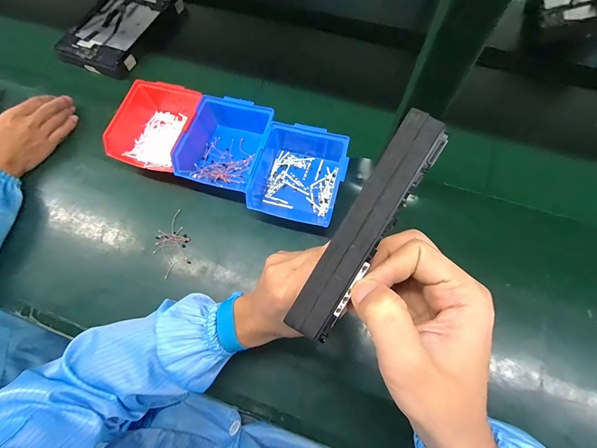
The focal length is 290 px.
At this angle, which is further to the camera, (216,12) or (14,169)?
(216,12)

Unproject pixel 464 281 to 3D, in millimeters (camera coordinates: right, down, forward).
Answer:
(94, 33, 167)

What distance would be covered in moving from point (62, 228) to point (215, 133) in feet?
0.921

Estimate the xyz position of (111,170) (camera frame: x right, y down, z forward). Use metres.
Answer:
(-0.311, -0.089, 0.492)

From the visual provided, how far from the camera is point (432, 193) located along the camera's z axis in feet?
1.657

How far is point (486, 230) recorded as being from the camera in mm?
459

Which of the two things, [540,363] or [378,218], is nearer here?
[378,218]

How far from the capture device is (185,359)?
295 mm

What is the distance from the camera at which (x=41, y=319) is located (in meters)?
0.409

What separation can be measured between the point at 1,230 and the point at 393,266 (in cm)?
56.2

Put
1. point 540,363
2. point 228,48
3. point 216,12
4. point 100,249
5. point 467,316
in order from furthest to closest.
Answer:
point 228,48, point 216,12, point 100,249, point 540,363, point 467,316

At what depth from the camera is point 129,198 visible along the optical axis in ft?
1.557

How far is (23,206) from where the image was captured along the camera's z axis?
0.471m

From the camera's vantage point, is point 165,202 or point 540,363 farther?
point 165,202

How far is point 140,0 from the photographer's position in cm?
63.4

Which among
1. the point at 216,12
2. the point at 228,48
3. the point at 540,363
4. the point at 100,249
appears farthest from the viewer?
the point at 228,48

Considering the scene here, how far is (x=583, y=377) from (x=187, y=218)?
0.569 meters

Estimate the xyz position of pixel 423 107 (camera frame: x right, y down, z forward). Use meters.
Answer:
(0.130, -0.121, 0.305)

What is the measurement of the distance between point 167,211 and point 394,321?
1.349ft

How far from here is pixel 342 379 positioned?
1.200 ft

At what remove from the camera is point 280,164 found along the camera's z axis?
0.483 m

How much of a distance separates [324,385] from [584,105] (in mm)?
1109

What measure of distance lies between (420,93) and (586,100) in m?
0.952
